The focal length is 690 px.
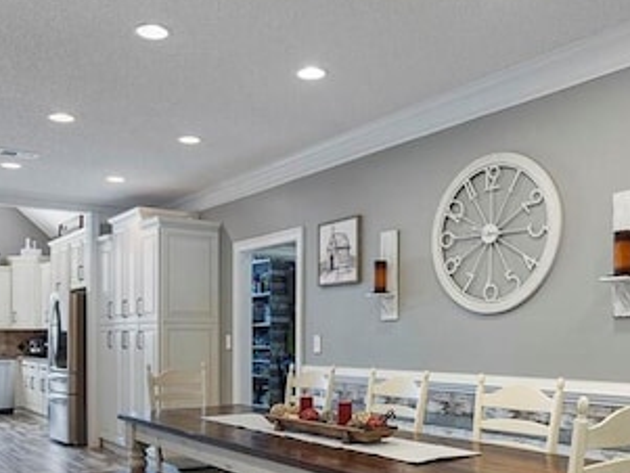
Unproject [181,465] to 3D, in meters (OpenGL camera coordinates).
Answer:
(-0.82, -1.40, -4.02)

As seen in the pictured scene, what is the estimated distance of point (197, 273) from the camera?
648cm

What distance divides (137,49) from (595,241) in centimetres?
243

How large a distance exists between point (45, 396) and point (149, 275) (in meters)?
4.12

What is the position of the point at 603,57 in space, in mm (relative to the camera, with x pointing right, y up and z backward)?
(1365, 826, -3506)

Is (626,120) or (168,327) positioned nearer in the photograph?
(626,120)

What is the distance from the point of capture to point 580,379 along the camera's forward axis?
341 centimetres

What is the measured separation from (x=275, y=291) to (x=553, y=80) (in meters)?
3.52

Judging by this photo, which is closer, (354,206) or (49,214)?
(354,206)

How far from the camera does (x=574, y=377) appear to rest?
344 centimetres

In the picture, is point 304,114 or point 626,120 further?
point 304,114

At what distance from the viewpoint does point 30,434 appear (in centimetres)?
798

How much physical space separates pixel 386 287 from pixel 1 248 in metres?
8.25

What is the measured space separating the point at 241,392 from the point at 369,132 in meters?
2.73

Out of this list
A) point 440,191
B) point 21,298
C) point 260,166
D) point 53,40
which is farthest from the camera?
point 21,298

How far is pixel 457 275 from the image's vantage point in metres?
4.13

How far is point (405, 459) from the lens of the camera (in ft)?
8.23

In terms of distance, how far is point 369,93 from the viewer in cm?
417

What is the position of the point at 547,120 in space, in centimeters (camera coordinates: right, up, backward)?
(120, 58, -377)

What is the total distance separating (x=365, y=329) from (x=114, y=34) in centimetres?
248

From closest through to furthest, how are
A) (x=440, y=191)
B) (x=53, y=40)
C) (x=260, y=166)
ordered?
(x=53, y=40) → (x=440, y=191) → (x=260, y=166)

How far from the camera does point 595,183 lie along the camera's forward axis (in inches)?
138

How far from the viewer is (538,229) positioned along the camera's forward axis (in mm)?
3707
